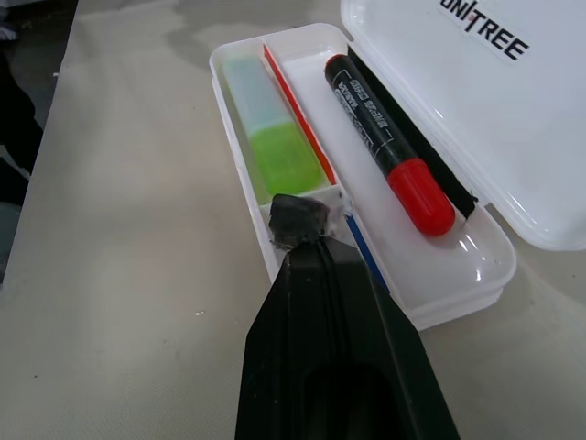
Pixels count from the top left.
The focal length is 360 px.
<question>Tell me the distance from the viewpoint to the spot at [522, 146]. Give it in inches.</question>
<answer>Somewhere near 4.8 inches.</answer>
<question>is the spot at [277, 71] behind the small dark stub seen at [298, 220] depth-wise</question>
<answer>Yes</answer>
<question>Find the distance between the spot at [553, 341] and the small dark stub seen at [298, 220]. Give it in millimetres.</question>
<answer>It's about 95 millimetres.</answer>
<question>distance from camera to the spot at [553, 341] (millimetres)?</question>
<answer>Maybe 118 millimetres.</answer>
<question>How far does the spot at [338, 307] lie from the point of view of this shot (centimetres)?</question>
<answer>Maybe 6.5 centimetres.</answer>
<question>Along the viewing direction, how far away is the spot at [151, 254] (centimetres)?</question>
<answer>Somewhere near 15.3 centimetres.</answer>
